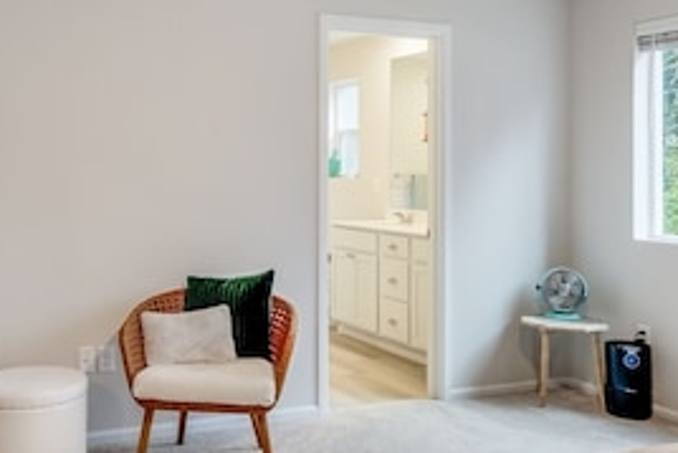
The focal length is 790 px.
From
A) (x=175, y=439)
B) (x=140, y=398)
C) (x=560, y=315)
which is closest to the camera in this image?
(x=140, y=398)

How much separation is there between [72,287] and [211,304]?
65 centimetres

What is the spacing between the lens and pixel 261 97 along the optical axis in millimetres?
3927

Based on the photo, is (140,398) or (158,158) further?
(158,158)

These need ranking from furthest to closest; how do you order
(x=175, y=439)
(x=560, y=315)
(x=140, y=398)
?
1. (x=560, y=315)
2. (x=175, y=439)
3. (x=140, y=398)

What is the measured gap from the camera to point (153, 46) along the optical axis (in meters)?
3.62

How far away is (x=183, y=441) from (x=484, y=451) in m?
1.37

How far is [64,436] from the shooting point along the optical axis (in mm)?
2992

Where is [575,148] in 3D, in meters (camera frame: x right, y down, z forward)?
(1.36, -0.48, 4.95)

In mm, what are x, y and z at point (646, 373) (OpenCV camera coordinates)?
(1527, 733, 4442)

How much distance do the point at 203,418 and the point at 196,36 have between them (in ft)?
6.09

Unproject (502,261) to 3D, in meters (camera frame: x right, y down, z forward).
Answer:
(0.90, 0.19, 4.81)

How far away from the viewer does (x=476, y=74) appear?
462 cm

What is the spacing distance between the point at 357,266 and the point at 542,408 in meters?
1.75

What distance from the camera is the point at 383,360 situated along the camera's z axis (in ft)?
18.2

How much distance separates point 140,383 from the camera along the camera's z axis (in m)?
3.13

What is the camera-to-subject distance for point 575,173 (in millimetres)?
4960

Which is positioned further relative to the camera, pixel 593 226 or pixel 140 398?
pixel 593 226

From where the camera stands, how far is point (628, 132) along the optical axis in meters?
4.61

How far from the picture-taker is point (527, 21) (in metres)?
4.77

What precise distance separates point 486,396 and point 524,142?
1.47 m

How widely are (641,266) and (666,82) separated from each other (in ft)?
3.28

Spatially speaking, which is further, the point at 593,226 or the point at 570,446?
the point at 593,226
